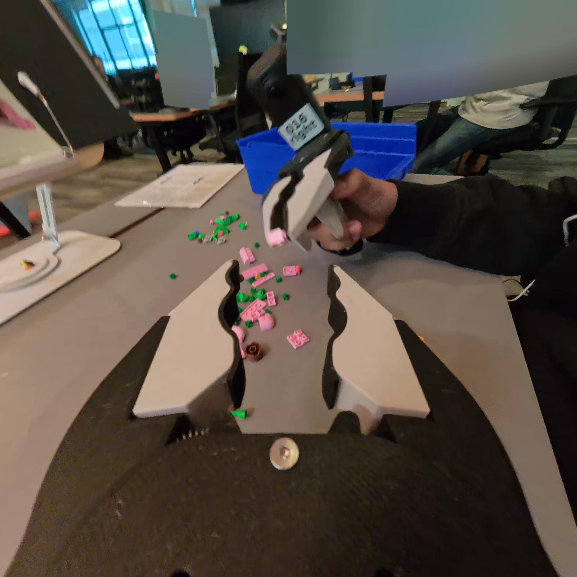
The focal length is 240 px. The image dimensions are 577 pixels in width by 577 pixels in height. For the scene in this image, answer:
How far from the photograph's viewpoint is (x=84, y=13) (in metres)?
4.68

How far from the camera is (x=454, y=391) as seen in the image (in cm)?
6.7

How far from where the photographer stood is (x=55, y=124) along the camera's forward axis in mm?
308

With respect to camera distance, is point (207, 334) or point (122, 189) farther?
point (122, 189)

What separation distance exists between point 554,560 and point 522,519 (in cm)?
16.2

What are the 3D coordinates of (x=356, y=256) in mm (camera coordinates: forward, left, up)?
(338, -95, 45)

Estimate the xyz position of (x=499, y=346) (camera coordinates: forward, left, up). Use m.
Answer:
(0.221, -0.192, -0.053)

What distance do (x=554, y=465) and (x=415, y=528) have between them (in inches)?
7.94

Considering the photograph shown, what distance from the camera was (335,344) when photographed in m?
0.08

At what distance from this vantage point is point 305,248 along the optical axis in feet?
0.73

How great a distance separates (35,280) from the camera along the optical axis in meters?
0.34

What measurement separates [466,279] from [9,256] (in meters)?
0.69

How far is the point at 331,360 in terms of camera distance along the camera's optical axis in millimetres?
77

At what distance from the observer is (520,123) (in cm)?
139.6

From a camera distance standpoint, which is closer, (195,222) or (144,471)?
(144,471)

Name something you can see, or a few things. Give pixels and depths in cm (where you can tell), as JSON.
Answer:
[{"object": "instruction sheet", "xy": [184, 185], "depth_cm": 60.6}, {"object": "round brown stud", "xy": [253, 350], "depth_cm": 22.5}, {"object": "small brick", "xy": [276, 237], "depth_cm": 16.2}, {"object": "grey desk", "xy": [109, 312], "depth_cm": 29.2}, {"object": "blue bin", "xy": [374, 150]}, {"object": "pink square plate", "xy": [297, 338], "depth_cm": 24.1}]

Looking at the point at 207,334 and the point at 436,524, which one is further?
the point at 207,334

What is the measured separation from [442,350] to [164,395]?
9.31 inches
